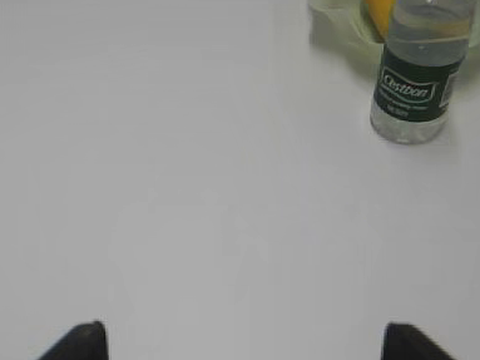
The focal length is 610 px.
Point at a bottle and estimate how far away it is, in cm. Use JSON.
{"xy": [435, 4], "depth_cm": 41.5}
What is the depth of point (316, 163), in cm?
48.1
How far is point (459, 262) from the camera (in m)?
0.418
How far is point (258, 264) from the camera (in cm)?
41.8
